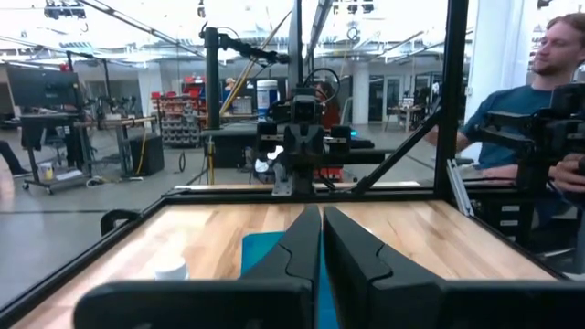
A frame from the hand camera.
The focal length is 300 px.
Input: Can you tell how far the spot at <22, 47> is from the camera, in metres? Roughly is fine.
Output: ~4.6 meters.
Input: Could you check if the spot at <168, 29> is closer to the camera than 10 meters?
Output: Yes.
Input: The spot at <92, 52> is how far from the camera, in metres? Roughly is fine.
Output: ~4.7 meters.
Input: Between the spot at <510, 34> and the spot at <421, 108>, which is at greater depth?
Output: The spot at <421, 108>.
Input: Need depth of the spot at <385, 36> from the camera. [metres] Roughly is fine.
Output: ~4.6 meters.
Input: In this picture, how far from the camera is the spot at <44, 139>, in metres? Roughly is fine.
Output: ~3.8 meters.
Input: How distant is the spot at <421, 108> from the spot at <22, 47>, in metres? Roughly is fine.
Output: ~6.4 meters.
